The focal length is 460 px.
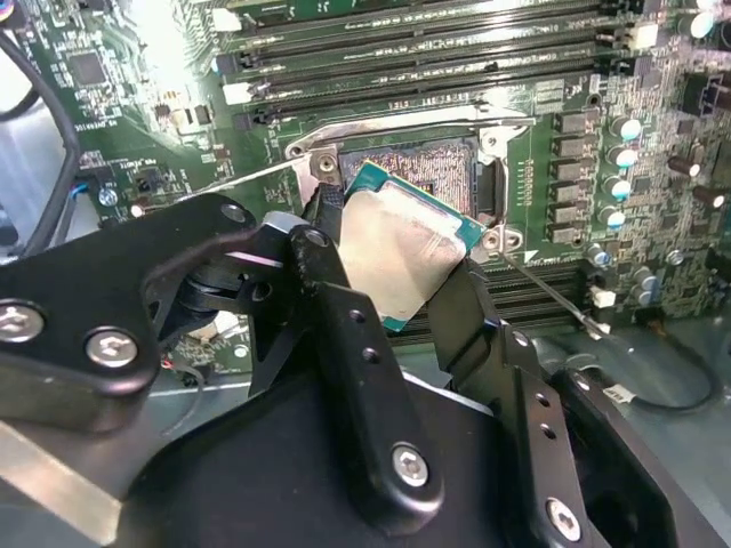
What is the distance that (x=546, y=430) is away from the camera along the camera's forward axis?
85mm

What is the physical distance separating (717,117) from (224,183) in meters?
0.214

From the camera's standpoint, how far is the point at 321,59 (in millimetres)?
173

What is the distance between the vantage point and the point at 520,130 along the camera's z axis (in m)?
0.190

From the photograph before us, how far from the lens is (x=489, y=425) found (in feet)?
0.289

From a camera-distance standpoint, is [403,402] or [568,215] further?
[568,215]

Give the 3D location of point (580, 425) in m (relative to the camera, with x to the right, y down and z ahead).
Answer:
(0.050, 0.035, 0.103)

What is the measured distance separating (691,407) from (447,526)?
0.190m

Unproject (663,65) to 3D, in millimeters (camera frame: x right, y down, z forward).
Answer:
(120, -83, 179)

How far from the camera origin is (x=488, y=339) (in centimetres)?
11.9

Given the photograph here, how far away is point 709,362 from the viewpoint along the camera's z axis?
216 mm

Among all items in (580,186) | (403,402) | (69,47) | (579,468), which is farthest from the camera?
(580,186)

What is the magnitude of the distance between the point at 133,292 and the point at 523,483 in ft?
0.222

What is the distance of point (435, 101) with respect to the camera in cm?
18.4

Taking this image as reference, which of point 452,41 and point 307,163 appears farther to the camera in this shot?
point 307,163

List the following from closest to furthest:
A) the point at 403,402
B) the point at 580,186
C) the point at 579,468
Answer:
the point at 403,402 → the point at 579,468 → the point at 580,186

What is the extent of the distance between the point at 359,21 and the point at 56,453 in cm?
16.4

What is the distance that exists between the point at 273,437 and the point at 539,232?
0.185 metres

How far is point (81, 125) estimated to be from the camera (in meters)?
0.186

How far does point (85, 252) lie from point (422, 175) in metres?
0.147

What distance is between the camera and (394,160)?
0.631 ft

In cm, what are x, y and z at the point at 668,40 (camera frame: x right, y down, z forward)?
(11.9, -9.0, 17.5)
